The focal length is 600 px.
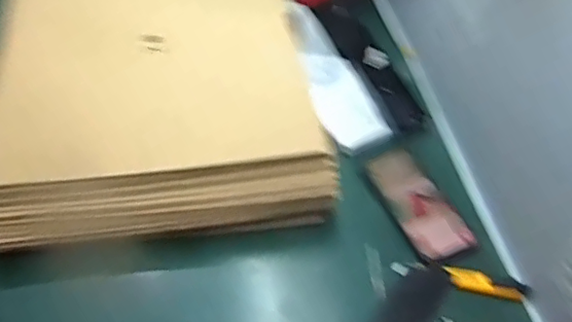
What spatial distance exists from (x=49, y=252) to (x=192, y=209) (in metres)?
0.160

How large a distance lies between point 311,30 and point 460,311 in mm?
420

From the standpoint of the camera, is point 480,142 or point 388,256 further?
point 480,142

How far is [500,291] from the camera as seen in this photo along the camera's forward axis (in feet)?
2.128

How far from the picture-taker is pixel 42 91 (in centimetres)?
78.0

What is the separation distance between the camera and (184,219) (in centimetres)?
67.1

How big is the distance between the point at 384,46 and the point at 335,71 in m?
0.114

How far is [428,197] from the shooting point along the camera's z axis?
73.2 cm

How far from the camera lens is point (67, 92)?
77.8 cm

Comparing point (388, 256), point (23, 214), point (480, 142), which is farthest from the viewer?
point (480, 142)

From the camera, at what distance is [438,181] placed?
2.461 ft

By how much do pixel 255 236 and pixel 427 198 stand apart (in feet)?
0.711

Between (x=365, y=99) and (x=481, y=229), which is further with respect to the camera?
(x=365, y=99)

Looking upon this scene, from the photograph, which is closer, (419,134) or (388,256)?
(388,256)

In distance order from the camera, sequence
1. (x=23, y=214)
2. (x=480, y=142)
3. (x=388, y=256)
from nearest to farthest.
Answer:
(x=23, y=214) < (x=388, y=256) < (x=480, y=142)

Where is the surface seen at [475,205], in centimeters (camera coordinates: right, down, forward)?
(23.6, 5.5, 73.5)

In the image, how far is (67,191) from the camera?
627 mm

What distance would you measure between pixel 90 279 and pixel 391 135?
0.409 metres

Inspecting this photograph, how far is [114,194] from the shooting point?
2.102 ft

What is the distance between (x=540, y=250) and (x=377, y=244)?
177 millimetres

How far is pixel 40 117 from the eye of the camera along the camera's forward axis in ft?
2.512

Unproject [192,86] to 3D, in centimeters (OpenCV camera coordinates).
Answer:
(-11.7, -9.3, 75.3)

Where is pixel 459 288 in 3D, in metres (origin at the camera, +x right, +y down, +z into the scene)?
(0.191, 0.140, 0.652)
